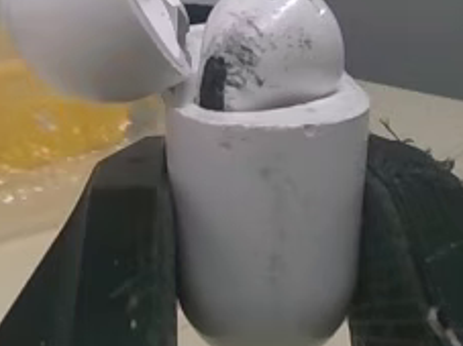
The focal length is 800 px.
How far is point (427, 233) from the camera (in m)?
0.072
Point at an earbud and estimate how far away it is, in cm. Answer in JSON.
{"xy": [274, 41], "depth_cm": 7.4}
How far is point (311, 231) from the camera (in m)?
0.075
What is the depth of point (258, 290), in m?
0.076
